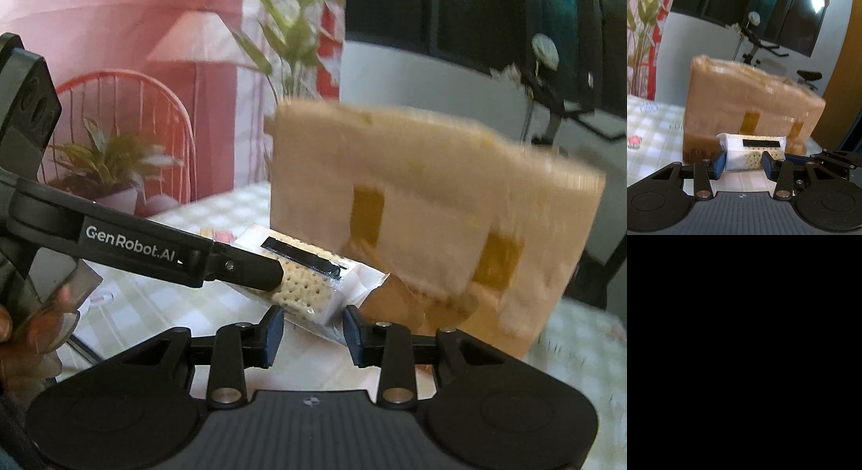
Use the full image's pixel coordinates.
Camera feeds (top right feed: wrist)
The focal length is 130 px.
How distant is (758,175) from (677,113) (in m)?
0.34

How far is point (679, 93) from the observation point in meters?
1.24

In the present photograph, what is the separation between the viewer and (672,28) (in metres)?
0.80

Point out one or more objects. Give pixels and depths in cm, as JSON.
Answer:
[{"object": "exercise bike", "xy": [760, 47], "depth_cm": 107.3}, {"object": "cardboard box", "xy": [751, 112], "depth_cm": 23.8}, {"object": "checked tablecloth", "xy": [646, 137], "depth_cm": 29.1}, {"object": "cracker packet", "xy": [751, 151], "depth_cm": 14.8}]

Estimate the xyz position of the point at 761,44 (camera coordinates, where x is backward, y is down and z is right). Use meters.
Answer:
(-1.067, -0.646, 0.150)

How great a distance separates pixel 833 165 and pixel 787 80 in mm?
328

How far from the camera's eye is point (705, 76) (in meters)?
0.19

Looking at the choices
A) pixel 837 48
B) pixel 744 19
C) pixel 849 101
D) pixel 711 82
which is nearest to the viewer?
pixel 711 82

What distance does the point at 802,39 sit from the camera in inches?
50.01

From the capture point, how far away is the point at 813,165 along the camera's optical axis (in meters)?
0.08

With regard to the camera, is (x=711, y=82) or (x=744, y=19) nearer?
(x=711, y=82)

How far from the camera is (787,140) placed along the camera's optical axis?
0.957 ft

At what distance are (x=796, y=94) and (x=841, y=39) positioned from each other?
4.575 feet

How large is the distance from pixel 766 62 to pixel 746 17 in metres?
0.76

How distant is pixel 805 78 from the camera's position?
1058 millimetres

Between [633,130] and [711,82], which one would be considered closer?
[711,82]

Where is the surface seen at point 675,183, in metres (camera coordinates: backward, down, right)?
(-0.063, 0.037, -0.039)

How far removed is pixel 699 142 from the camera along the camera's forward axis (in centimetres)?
25.4
